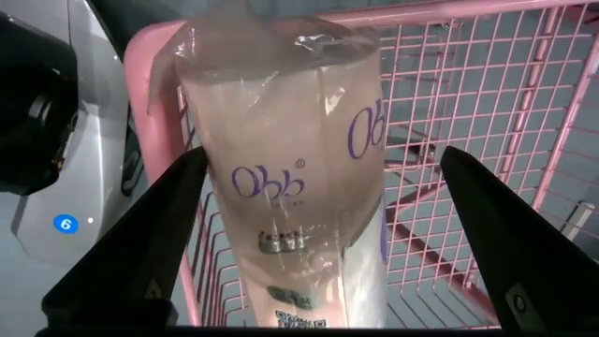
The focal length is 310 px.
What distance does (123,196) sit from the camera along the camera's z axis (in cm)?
74.0

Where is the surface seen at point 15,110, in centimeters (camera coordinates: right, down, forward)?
(-48.5, -9.5, 53.5)

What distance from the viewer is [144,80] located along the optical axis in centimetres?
13.1

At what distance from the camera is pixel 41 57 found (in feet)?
1.81

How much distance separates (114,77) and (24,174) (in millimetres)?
246

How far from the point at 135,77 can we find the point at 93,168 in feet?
2.10

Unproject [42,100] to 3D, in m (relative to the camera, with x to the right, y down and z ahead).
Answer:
(-0.455, -0.118, 0.555)

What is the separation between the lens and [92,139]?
630mm

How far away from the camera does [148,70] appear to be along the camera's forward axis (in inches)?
5.12

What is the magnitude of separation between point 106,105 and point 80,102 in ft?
0.14

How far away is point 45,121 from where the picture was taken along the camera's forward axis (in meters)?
0.56

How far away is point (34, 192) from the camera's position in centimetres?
62.3

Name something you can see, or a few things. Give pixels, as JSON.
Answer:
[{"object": "clear-wrapped roll pack", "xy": [299, 196]}, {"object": "pink wire cart", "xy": [524, 111]}]

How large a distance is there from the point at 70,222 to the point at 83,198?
79 millimetres

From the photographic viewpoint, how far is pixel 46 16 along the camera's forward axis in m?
0.54
